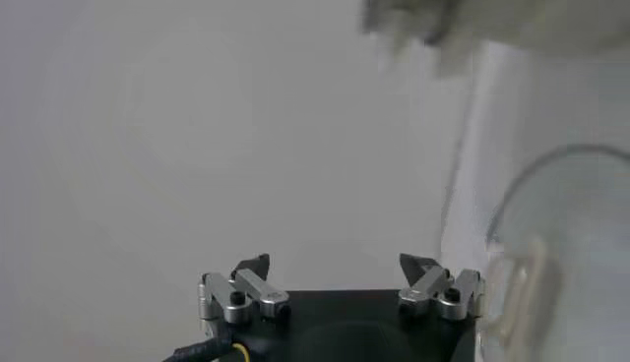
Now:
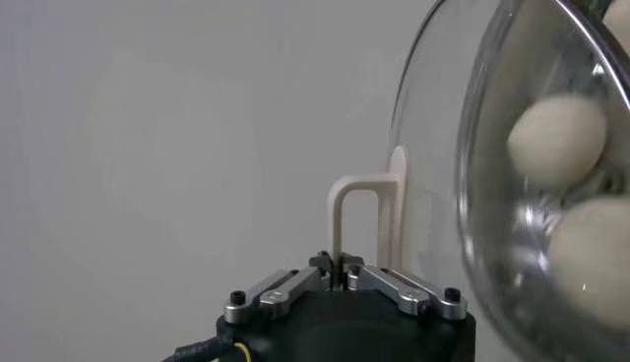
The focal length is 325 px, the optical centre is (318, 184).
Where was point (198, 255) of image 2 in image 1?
[188, 107]
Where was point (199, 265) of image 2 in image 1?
[189, 116]
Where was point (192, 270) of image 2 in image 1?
[183, 120]
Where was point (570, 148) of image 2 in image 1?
out of view
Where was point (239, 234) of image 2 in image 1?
[222, 90]
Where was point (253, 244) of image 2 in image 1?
[233, 99]
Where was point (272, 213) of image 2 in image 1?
[249, 73]
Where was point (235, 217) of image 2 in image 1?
[219, 76]
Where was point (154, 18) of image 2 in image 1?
out of view
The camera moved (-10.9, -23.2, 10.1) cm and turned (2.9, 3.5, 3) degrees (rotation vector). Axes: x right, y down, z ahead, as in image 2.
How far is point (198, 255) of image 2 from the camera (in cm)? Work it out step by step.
Same point in image 1: (188, 107)
Lens distortion: small
Without the rotation = (188, 107) rotated by (-2.9, -3.5, -3) degrees = (162, 130)
Shift in y = 130 - 255 = -125 px
Pixels from centre = 130 - 184 = -54 px
Depth = (focal length × move down - pixels from centre × move ahead) / shift = (325 × (-23.2) - (-54) × 10.1) / (-125) = (-7540 - (-545.4)) / (-125) = -6994.6 / (-125) = 56.0 cm
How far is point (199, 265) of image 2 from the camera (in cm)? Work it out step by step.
Same point in image 1: (189, 116)
Lens distortion: small
Without the rotation = (189, 116) rotated by (-2.9, -3.5, -3) degrees = (164, 139)
Shift in y = 139 - 265 = -126 px
Pixels from centre = 139 - 184 = -45 px
Depth = (focal length × move down - pixels from centre × move ahead) / shift = (325 × (-23.2) - (-45) × 10.1) / (-126) = (-7540 - (-454.5)) / (-126) = -7085.5 / (-126) = 56.2 cm
